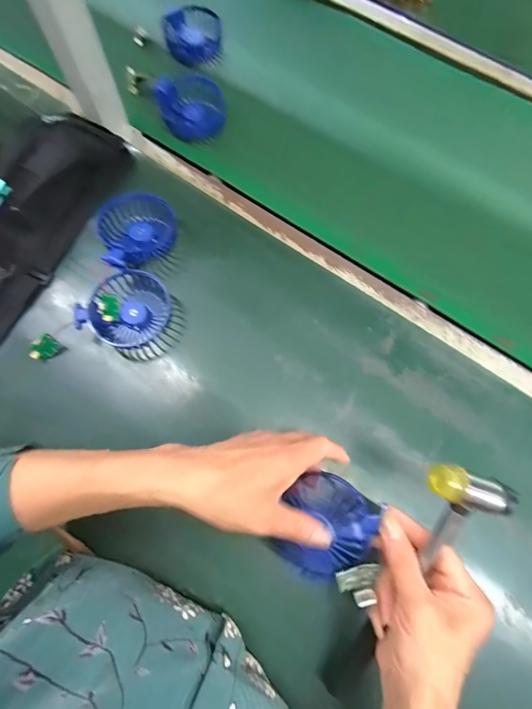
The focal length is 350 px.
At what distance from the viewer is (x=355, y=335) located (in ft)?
1.358

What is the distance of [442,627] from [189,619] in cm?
19.1

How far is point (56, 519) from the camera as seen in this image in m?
0.281

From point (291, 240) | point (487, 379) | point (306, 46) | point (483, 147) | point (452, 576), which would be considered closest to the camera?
point (452, 576)

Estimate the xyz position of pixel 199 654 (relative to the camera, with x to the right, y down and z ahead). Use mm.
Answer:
(-49, 222, 260)

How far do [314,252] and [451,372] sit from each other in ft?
0.709

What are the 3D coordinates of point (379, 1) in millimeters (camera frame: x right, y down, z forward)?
(192, -597, 595)

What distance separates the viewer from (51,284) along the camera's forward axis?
1.393 ft

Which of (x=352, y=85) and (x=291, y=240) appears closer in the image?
(x=291, y=240)

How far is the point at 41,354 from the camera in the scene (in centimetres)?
39.1

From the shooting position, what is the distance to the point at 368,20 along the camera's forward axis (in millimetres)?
612

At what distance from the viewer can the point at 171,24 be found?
53.2cm

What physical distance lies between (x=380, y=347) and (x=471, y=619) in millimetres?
254

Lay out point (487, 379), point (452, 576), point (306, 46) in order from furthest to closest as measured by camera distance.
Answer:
1. point (306, 46)
2. point (487, 379)
3. point (452, 576)

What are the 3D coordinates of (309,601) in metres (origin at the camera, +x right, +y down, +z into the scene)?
(0.043, 0.243, 0.346)

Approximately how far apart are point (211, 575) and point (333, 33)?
0.854m

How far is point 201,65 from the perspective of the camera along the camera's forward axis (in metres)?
0.537

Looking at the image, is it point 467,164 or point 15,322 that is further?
point 467,164

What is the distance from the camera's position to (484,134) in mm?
689

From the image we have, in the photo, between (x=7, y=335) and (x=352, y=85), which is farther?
(x=352, y=85)

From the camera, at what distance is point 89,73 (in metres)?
0.400

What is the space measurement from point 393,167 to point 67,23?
635mm

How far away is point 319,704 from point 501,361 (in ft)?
1.307
